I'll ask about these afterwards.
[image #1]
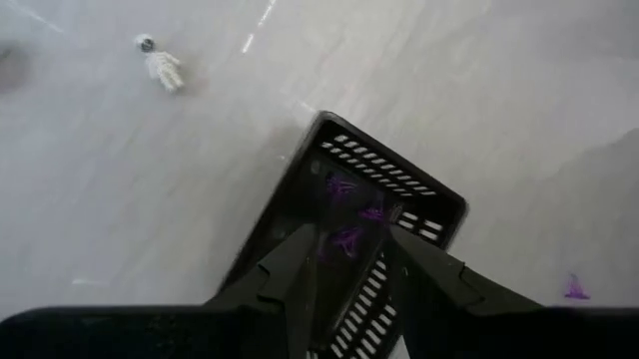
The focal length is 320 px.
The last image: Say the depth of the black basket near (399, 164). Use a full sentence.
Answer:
The black basket near (399, 164) lies at roughly 7.4in from the camera.
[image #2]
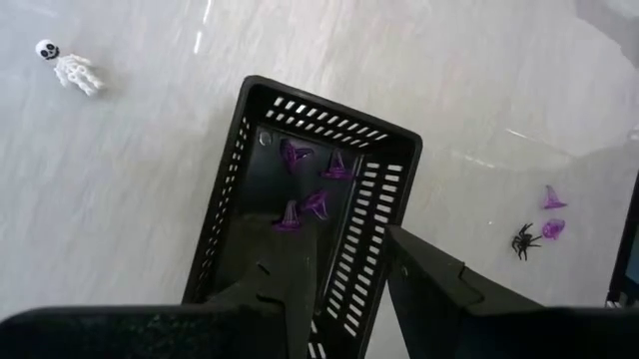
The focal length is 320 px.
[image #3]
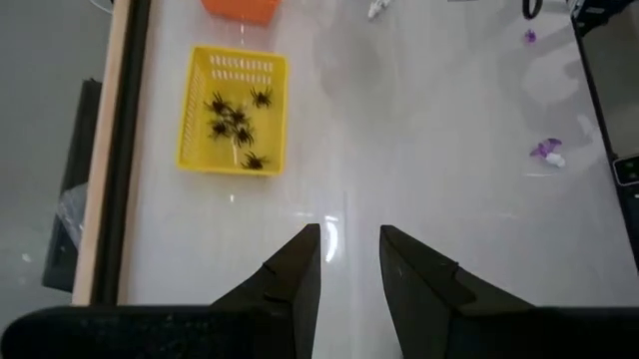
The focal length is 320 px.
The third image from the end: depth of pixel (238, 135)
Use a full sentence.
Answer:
From where the picture was taken, pixel (238, 135) is about 8.5in away.
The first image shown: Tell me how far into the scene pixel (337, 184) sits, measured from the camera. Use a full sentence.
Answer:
The distance from the camera to pixel (337, 184) is 9.1in.
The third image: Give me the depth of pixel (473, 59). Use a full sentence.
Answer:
Pixel (473, 59) is at a depth of 20.7in.
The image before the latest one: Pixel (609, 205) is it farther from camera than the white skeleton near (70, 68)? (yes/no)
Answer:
yes
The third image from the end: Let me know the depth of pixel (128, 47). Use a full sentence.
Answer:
The distance from the camera to pixel (128, 47) is 7.6in.
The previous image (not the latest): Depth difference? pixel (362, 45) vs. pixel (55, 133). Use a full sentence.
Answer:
Seen from the camera, pixel (362, 45) lies further off than pixel (55, 133) by about 2.1in.
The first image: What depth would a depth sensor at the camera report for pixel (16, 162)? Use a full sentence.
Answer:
The image puts pixel (16, 162) at a depth of 7.3in.
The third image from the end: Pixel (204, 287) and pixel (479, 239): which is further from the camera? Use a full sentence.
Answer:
Of the pair pixel (204, 287) and pixel (479, 239), the one farther out is pixel (479, 239).
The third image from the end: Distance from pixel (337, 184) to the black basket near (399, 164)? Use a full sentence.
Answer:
The real-world distance between the black basket near (399, 164) and pixel (337, 184) is approximately 2.2in.
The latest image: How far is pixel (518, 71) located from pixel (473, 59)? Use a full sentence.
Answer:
The segment joining pixel (518, 71) and pixel (473, 59) has a length of 3.4in.
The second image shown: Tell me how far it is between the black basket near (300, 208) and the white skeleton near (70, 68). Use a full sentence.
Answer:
The segment joining the black basket near (300, 208) and the white skeleton near (70, 68) has a length of 6.2in.
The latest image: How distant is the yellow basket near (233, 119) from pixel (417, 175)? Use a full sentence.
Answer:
The distance of pixel (417, 175) from the yellow basket near (233, 119) is about 10.2in.
